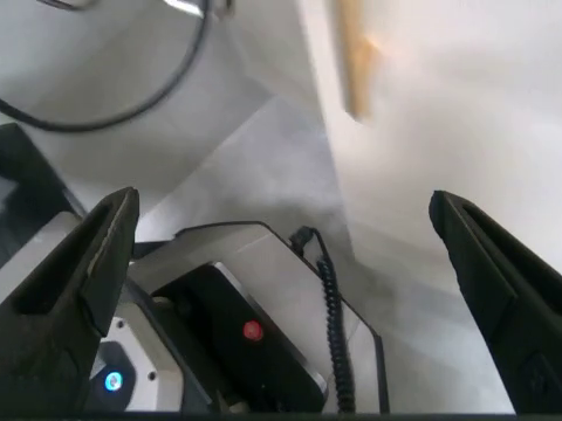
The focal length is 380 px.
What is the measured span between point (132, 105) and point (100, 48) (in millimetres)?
126

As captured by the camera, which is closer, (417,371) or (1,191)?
(1,191)

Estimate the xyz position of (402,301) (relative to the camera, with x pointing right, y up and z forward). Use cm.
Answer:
(22.5, -16.9, 72.5)

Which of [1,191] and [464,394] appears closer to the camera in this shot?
[1,191]

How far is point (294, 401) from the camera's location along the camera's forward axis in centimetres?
49.6

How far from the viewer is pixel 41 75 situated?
59.0 centimetres

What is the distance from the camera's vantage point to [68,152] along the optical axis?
0.70m

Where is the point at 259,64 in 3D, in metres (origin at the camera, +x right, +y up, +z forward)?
(-0.048, 0.327, 0.858)

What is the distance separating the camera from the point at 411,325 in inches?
27.59

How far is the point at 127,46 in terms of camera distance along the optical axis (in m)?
0.64

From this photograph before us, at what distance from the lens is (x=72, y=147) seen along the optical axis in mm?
699

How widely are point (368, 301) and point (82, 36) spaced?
0.68m

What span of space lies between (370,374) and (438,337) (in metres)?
0.23

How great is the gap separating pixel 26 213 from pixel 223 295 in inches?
10.99

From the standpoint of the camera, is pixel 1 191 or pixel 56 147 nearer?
pixel 1 191

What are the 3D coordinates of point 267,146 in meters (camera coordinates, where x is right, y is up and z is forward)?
(-0.033, 0.158, 0.950)

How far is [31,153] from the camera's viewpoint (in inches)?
18.72

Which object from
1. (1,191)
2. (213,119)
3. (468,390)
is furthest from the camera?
(213,119)

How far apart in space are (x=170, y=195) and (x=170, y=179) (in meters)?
0.06

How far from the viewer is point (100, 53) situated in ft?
2.04

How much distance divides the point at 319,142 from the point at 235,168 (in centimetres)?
21.3

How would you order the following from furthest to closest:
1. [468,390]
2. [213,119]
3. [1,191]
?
[213,119] → [468,390] → [1,191]

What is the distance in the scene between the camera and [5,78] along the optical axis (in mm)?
559
